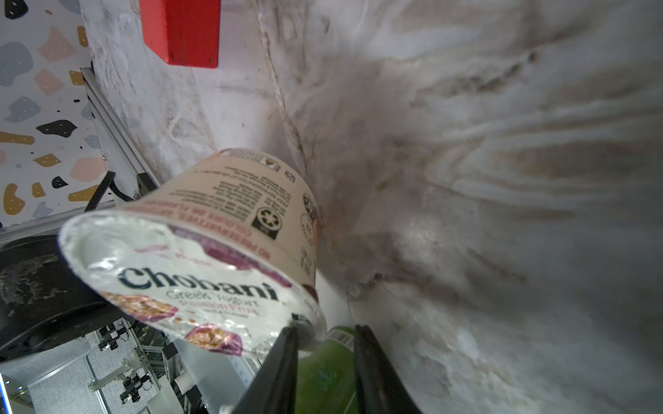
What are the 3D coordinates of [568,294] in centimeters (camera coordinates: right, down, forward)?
(7.4, 2.5, 7.1)

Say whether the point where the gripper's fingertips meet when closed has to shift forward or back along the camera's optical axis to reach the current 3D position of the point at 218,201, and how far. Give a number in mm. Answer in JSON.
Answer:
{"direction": "back", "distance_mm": 20}

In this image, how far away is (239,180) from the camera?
86mm

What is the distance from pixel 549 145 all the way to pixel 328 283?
0.371 ft

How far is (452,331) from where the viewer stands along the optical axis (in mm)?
98

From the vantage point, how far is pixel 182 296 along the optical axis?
0.09 m

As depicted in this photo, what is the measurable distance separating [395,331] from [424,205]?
6.5cm

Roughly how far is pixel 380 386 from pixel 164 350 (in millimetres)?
746

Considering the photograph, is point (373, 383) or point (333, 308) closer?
point (373, 383)

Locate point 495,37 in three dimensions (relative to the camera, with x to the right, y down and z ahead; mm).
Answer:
(47, -44, 64)

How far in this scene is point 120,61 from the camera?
9.78 inches

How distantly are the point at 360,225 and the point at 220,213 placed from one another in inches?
2.52

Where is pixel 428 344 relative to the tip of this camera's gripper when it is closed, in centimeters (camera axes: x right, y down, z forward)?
(4.7, 0.9, 1.3)

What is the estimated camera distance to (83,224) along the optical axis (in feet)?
0.22

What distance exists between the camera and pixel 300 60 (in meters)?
0.11

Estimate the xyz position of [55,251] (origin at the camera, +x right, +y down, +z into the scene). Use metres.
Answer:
(-0.237, 0.037, 0.203)

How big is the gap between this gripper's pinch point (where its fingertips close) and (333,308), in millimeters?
50

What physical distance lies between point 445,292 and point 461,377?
40 millimetres

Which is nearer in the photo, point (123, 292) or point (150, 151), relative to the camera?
point (123, 292)

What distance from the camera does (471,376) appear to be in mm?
99

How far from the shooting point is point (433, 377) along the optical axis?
11.1cm

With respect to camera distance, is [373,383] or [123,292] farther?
[123,292]

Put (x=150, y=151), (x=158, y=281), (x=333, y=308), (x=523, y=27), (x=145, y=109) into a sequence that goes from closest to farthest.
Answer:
(x=523, y=27) → (x=158, y=281) → (x=333, y=308) → (x=145, y=109) → (x=150, y=151)

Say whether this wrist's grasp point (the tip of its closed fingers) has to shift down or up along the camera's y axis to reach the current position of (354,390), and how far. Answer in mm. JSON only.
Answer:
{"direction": "down", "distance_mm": 31}

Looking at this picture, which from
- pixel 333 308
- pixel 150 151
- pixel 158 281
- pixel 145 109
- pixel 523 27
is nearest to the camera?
pixel 523 27

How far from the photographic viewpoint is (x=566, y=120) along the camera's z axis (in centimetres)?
6.0

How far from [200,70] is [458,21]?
0.519 ft
